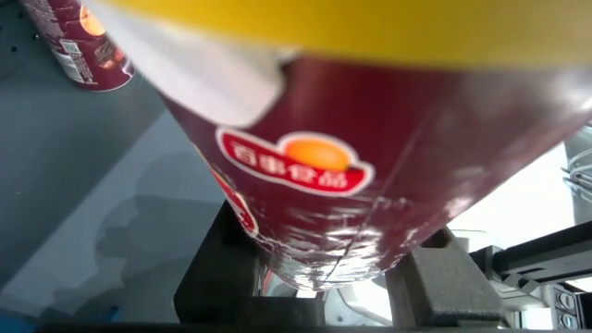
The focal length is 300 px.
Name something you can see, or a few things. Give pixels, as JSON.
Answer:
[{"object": "chip can", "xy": [369, 139]}]

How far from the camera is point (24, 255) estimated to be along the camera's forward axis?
21.4 cm

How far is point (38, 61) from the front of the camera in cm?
29.5

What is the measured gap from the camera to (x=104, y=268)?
22.0 cm

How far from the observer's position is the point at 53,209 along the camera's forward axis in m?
0.23

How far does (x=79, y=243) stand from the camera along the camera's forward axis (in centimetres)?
22.6

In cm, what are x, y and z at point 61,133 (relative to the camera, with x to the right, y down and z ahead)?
(-20.7, -3.3, 26.7)

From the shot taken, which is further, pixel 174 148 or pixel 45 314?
pixel 174 148

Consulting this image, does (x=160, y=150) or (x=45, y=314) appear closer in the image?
(x=45, y=314)

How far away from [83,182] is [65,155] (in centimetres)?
3.2

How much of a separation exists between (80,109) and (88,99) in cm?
1.3

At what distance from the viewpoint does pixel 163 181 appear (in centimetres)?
26.6

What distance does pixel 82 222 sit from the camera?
0.23m

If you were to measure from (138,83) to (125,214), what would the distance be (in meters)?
0.14

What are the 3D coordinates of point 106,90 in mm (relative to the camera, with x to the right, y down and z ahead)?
(-181, -78, 291)

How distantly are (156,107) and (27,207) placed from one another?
0.13 m

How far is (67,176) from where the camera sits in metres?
0.25
